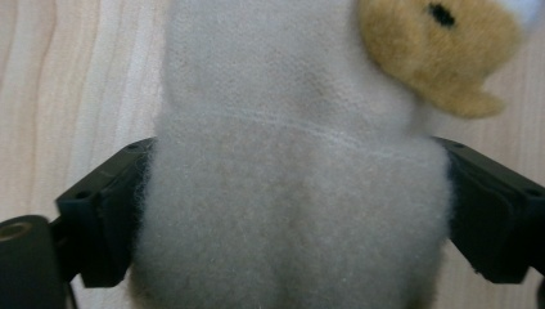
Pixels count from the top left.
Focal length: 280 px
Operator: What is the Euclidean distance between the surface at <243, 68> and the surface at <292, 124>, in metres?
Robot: 0.019
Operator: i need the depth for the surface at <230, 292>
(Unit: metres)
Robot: 0.065
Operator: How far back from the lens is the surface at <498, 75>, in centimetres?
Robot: 10.4
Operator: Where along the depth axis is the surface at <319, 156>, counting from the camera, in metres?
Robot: 0.067
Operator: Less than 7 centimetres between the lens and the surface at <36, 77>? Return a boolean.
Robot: false
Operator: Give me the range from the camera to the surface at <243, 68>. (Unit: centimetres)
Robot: 7.0
